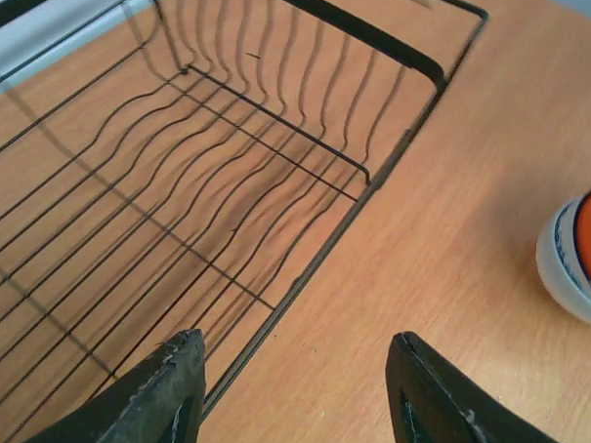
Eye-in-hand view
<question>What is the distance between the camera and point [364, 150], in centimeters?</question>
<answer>Point [364, 150] sits about 42.6 cm away.</answer>
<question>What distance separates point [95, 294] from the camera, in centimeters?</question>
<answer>It's 34.5 cm away.</answer>
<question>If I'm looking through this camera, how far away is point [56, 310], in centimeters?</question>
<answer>Around 33.8 cm.</answer>
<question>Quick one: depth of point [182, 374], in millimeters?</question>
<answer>Roughly 79 mm.</answer>
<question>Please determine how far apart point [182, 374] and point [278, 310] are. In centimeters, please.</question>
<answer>Looks like 14.9 cm.</answer>
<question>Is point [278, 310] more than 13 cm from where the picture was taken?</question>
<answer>yes</answer>
